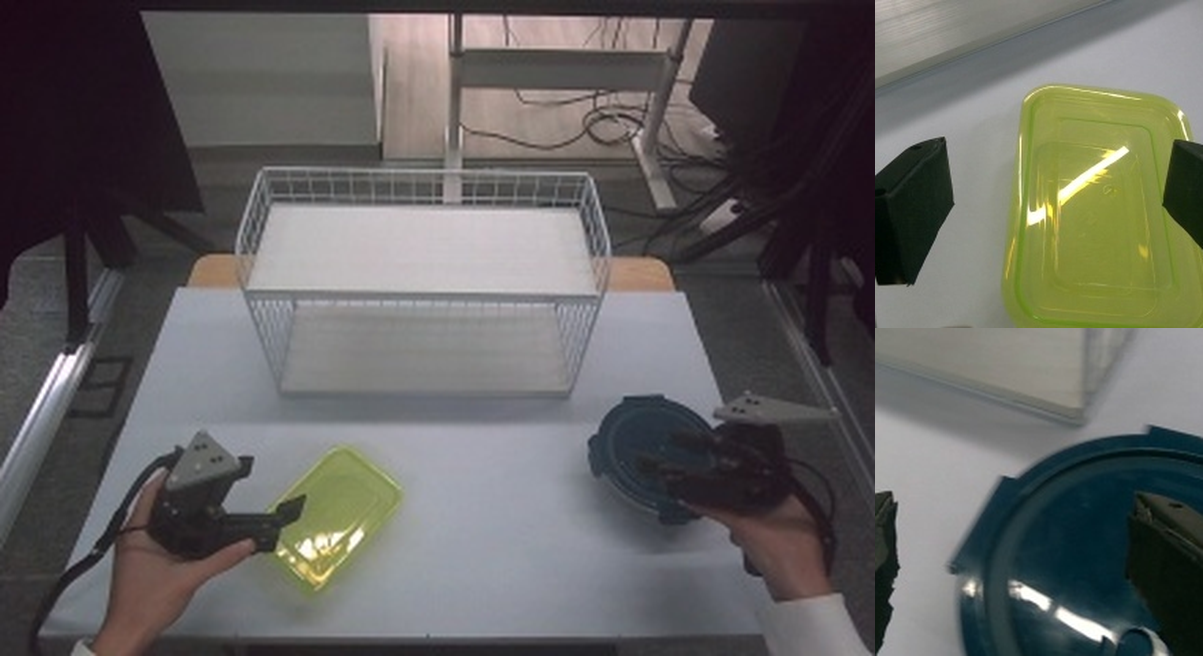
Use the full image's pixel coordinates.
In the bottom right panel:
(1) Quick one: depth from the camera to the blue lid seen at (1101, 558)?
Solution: Roughly 0.176 m.
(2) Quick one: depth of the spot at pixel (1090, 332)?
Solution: Roughly 0.247 m.
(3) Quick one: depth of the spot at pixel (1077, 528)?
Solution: Roughly 0.183 m.
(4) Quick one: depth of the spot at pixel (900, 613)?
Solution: Roughly 0.227 m.
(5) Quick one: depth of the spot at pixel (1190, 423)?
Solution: Roughly 0.293 m.
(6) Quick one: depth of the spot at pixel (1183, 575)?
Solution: Roughly 0.082 m.
